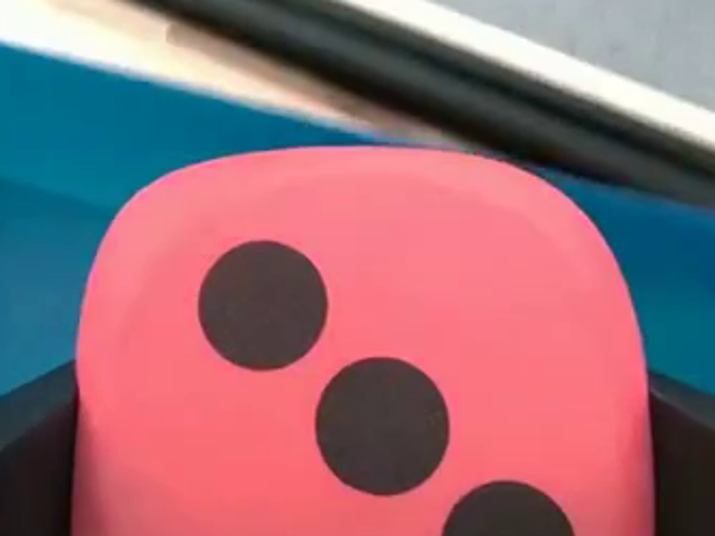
[request] How much more distant than the spot at pixel (x=201, y=474) is the spot at pixel (x=37, y=24)? No need to be exact.
[reply] 16cm
[request] Is the spot at pixel (x=530, y=22) less than 300cm away from where the picture was taken?
[reply] yes
[request] How far away from the viewer does the spot at pixel (x=683, y=233) sit? No need to be exact.
[reply] 15cm
[request] I'd like the distance from the camera to the spot at pixel (x=194, y=524). No need to be exact.
[reply] 8cm
